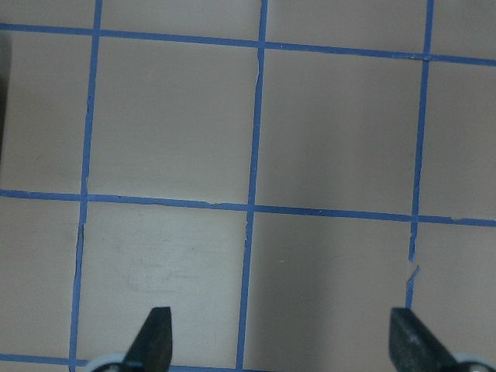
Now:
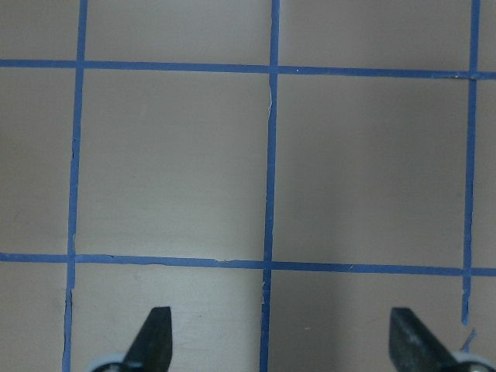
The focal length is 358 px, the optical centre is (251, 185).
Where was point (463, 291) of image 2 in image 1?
[411, 234]
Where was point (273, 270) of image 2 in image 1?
[255, 212]
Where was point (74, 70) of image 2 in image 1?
[90, 37]
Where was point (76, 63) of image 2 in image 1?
[92, 32]
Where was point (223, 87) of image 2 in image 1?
[218, 58]
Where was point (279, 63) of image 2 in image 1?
[266, 40]
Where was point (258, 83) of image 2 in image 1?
[248, 55]
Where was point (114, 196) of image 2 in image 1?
[122, 146]
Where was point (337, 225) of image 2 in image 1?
[310, 176]
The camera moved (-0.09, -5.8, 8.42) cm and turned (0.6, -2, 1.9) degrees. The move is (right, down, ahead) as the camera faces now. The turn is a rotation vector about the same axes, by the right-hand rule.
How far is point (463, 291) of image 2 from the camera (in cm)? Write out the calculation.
Same point in image 1: (411, 234)
Lens distortion: small
Corrected for the turn = (411, 234) rotated by (-0.6, 2, -1.9) degrees = (428, 233)
Shift in y = 233 - 291 = -58 px
Pixels from centre = 233 - 185 = 48 px
Depth = (focal length * move down - pixels from centre * move ahead) / shift = (358 * (-5.8) - 48 * 8.42) / (-58) = (-2076.4 - 404.16) / (-58) = -2480.56 / (-58) = 42.8 cm
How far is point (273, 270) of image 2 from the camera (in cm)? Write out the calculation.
Same point in image 1: (255, 212)
Lens distortion: small
Corrected for the turn = (255, 212) rotated by (-0.6, 2, -1.9) degrees = (268, 215)
Shift in y = 215 - 270 = -55 px
Pixels from centre = 215 - 185 = 30 px
Depth = (focal length * move down - pixels from centre * move ahead) / shift = (358 * (-5.8) - 30 * 8.42) / (-55) = (-2076.4 - 252.6) / (-55) = -2329 / (-55) = 42.3 cm
